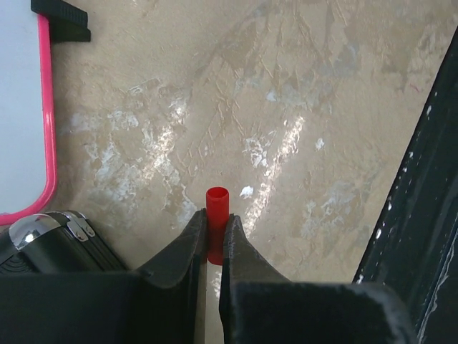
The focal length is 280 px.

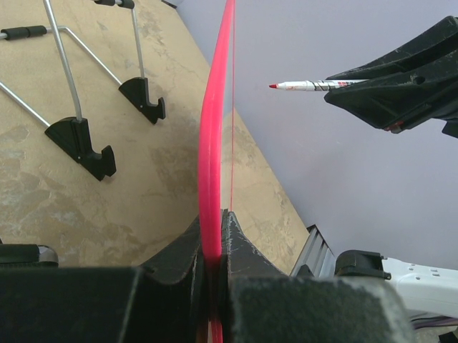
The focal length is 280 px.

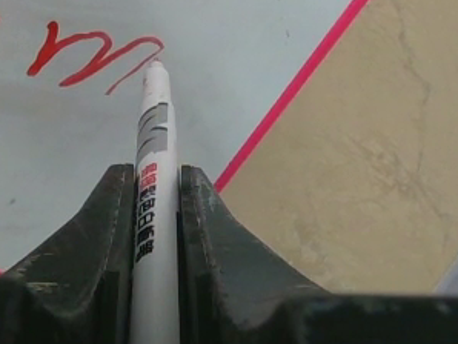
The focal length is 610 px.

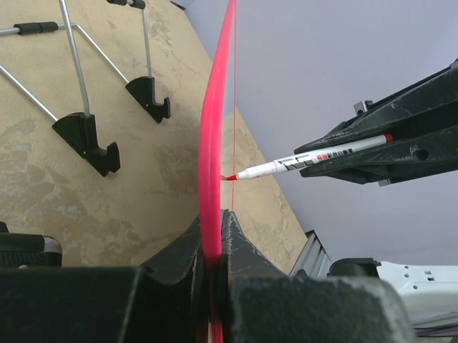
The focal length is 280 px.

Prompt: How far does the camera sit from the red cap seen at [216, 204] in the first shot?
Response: 12.4 centimeters

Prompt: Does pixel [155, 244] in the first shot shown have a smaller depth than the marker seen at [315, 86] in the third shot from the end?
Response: Yes

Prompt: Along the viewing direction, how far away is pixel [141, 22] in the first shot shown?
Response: 20.7 centimeters

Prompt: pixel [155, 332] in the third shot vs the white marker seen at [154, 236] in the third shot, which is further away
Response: The white marker seen at [154, 236] in the third shot

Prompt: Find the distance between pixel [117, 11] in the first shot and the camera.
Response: 20.5 centimeters

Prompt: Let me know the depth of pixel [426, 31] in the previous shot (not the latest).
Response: 44.9 centimeters

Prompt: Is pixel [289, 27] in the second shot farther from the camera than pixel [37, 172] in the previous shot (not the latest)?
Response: Yes

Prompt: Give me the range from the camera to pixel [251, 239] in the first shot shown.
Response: 20.9 centimeters

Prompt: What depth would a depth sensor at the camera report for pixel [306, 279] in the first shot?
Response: 21.3 centimeters

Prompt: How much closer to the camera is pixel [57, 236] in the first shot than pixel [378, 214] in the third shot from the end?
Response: 53.1 centimeters

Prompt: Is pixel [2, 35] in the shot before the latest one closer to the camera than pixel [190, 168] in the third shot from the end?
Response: Yes

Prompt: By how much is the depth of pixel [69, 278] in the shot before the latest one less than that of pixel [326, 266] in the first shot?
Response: 13.4 centimeters

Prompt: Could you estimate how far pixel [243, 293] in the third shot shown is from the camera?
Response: 8.0 centimeters

